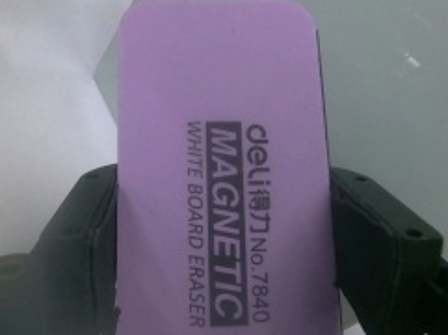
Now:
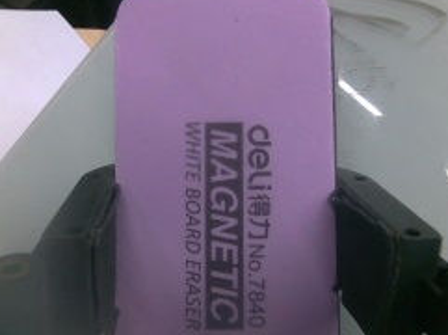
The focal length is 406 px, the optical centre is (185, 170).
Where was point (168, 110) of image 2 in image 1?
moved
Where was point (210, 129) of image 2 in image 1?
moved
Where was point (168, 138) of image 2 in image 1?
moved
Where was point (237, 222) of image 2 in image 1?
moved
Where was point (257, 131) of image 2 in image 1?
moved
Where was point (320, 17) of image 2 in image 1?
moved
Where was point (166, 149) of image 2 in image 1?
moved
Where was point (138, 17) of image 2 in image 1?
moved
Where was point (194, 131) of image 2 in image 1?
moved
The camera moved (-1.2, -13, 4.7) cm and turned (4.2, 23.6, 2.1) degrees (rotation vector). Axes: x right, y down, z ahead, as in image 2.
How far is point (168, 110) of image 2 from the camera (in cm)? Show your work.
In image 1: it moved, so can't triangulate
Estimated depth ≈ 8.6 cm
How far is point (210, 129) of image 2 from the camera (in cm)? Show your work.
In image 1: it moved, so can't triangulate
Estimated depth ≈ 8.5 cm
